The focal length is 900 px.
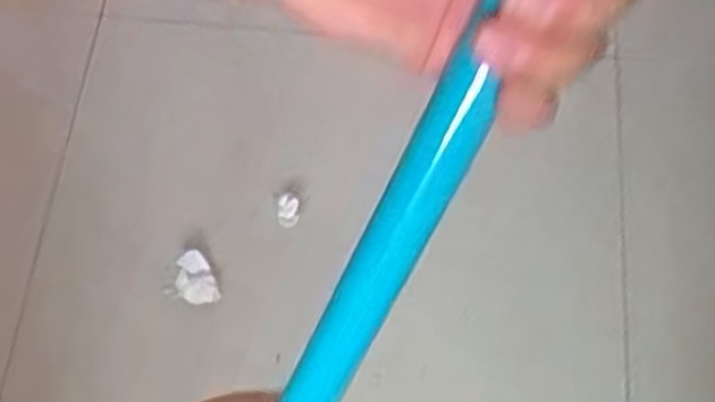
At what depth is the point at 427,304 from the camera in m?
0.754

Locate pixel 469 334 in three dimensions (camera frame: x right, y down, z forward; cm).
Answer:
(9.0, 11.2, 76.7)

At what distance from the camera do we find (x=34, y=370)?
3.565 feet

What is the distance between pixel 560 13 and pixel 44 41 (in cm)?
99.4

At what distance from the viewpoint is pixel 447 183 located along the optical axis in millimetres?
322

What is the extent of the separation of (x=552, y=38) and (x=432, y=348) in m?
0.518

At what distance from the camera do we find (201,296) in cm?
89.2

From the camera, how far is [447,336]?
2.513ft

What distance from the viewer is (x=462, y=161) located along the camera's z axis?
31.5cm

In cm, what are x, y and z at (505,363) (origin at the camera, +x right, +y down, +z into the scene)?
(12.1, 13.7, 77.8)

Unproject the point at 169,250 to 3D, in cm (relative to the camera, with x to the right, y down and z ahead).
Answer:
(-19.5, 5.1, 92.0)

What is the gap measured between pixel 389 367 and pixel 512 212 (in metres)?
0.168

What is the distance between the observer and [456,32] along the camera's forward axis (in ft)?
0.977

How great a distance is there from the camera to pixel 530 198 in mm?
711

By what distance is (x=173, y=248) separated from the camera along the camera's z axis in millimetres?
913
